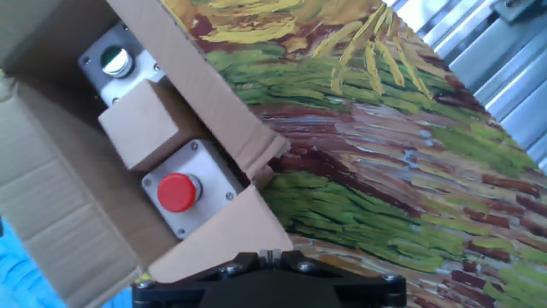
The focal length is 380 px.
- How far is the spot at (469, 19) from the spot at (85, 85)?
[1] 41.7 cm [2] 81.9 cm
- 1
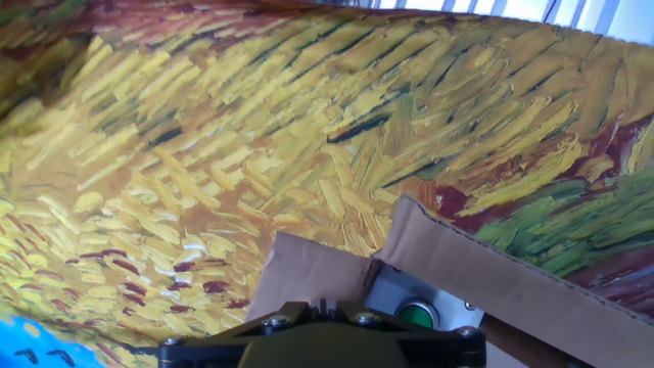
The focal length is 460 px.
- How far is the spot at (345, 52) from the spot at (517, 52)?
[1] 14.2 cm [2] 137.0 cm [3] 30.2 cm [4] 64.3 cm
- 1
